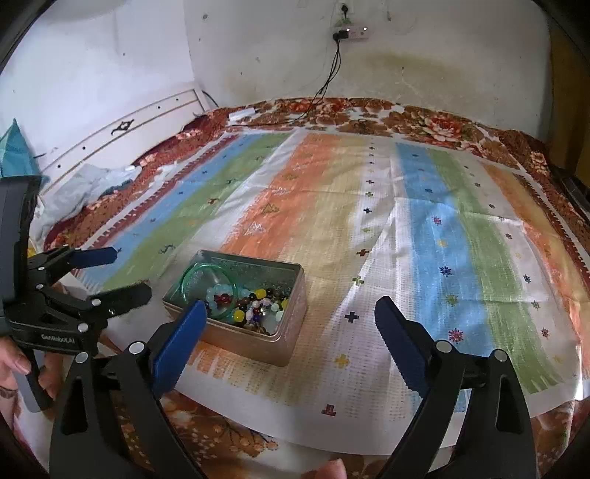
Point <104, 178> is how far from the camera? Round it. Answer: The z-distance from the camera to point <104, 178> is 63 centimetres.
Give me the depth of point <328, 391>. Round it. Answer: Point <328, 391> lies at roughly 18 centimetres from the camera.
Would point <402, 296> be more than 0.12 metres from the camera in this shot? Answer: yes
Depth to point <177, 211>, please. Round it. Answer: The range from the camera to point <177, 211> is 47 centimetres.
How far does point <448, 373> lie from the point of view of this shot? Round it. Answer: In this image, the depth of point <448, 373> is roughly 5 centimetres.
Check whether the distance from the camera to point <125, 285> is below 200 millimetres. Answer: no
